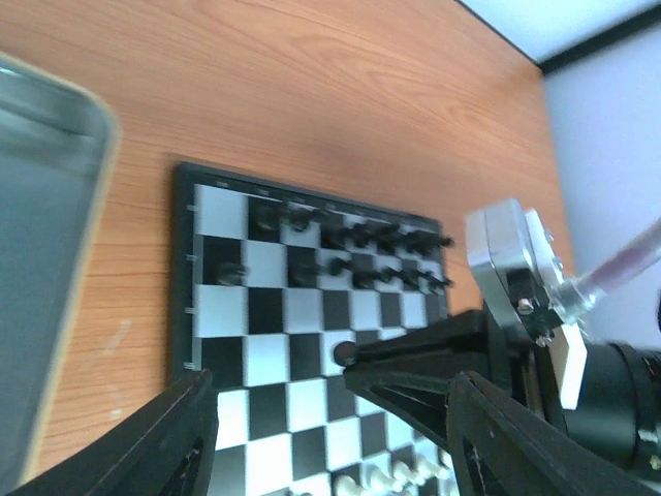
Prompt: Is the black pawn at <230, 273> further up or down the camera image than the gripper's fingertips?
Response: up

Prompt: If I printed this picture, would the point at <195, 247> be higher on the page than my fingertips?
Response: yes

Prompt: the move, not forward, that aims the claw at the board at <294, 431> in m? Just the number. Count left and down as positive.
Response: [+0.024, +0.152]

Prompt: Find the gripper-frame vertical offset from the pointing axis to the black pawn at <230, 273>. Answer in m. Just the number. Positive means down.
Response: +0.048

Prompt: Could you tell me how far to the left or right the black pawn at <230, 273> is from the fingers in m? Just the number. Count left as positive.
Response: +0.063

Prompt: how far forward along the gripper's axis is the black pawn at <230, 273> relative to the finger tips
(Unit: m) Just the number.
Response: 0.151

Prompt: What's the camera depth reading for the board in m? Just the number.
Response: 0.269

